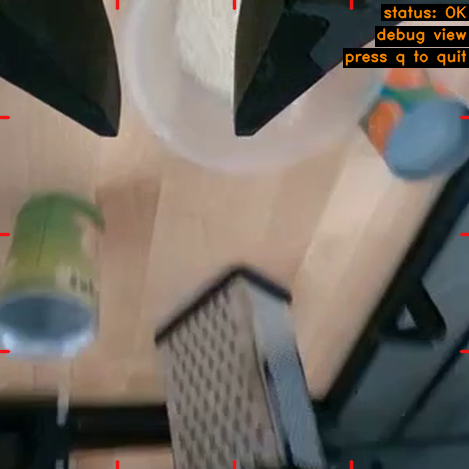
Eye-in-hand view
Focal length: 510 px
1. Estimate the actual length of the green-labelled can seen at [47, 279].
4in
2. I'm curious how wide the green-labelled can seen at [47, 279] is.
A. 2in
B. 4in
A.
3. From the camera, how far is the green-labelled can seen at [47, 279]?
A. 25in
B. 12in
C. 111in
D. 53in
B.
